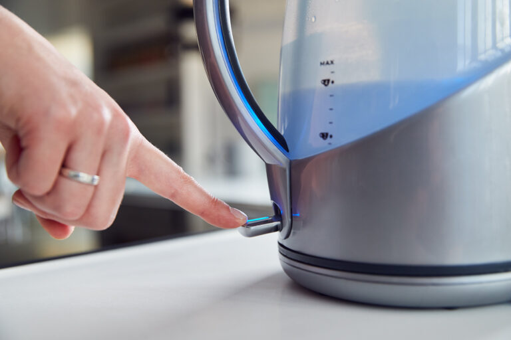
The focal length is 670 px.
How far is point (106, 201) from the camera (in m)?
0.34
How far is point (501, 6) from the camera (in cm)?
34.4
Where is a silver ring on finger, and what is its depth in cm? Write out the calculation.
Pixel: (80, 176)
Edge pixels: (60, 170), (98, 182)
Size in pixels = √((98 − 60)² + (182 − 170)²) = 40 px
Actual size ≈ 1.9 cm
Distance = focal length × actual size / size in pixels = 670 × 1.9 / 40 = 31.8 cm
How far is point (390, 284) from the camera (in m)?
0.34
